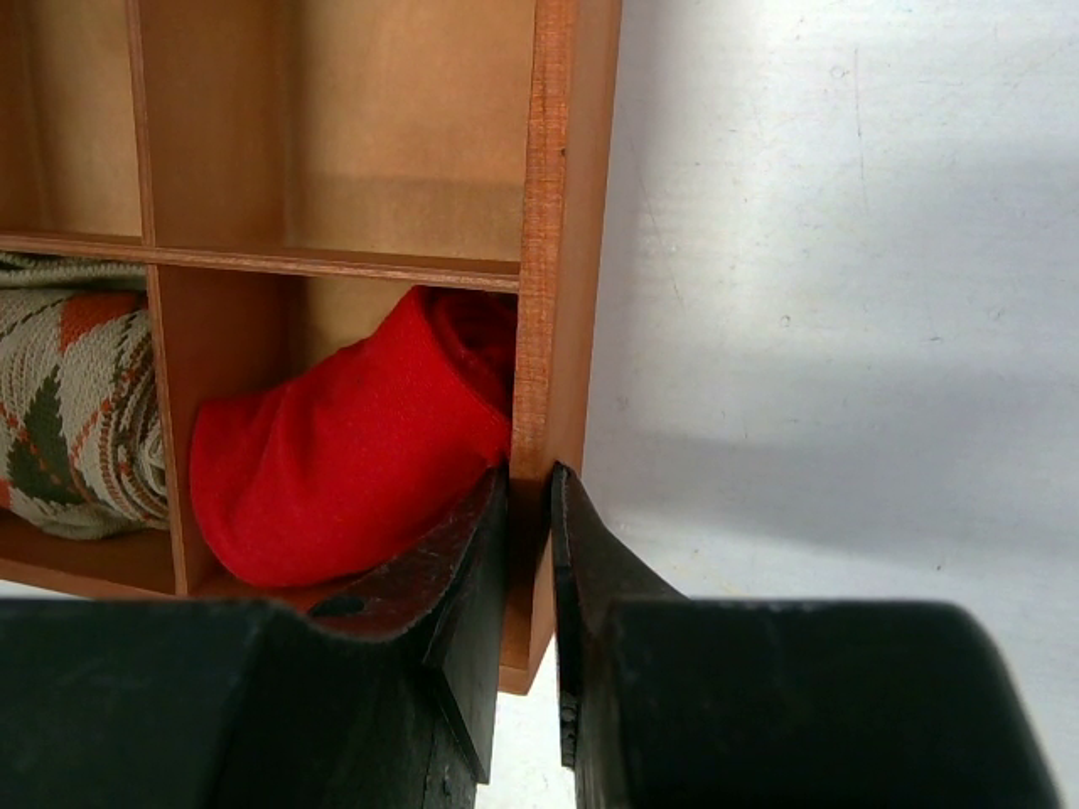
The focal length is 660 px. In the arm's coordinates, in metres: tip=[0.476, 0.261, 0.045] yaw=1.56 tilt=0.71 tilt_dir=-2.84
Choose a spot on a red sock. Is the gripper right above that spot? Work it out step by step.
Red sock: at (354, 455)
Going straight down, the gripper lands at: (528, 483)
Error right in the image ≈ -0.033 m
Error up in the image ≈ 0.010 m
Image right, in the arm's axes = (cos(yaw), sin(yaw)) = (cos(1.56), sin(1.56)) = (0.011, 1.000)
Image up, in the arm's axes = (-sin(yaw), cos(yaw)) = (-1.000, 0.011)
Move = error right × image right + error up × image up = -0.033 × (0.011, 1.000) + 0.010 × (-1.000, 0.011) = (-0.010, -0.033) m
New position = tip + move = (0.476, 0.261) + (-0.010, -0.033) = (0.466, 0.228) m
Distance to move = √((-0.010)² + (-0.033)²) = 0.034 m
Lined up (within 0.02 m)? 0.034 ≥ 0.02, so no
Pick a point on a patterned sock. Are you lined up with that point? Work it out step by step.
Patterned sock: at (76, 405)
Going straight down, the gripper lands at: (528, 483)
Error right in the image ≈ -0.103 m
Error up in the image ≈ 0.017 m
Image right, in the arm's axes = (cos(yaw), sin(yaw)) = (cos(1.56), sin(1.56)) = (0.011, 1.000)
Image up, in the arm's axes = (-sin(yaw), cos(yaw)) = (-1.000, 0.011)
Move = error right × image right + error up × image up = -0.103 × (0.011, 1.000) + 0.017 × (-1.000, 0.011) = (-0.018, -0.103) m
New position = tip + move = (0.476, 0.261) + (-0.018, -0.103) = (0.458, 0.158) m
Distance to move = √((-0.018)² + (-0.103)²) = 0.105 m
Lined up (within 0.02 m)? 0.105 ≥ 0.02, so no
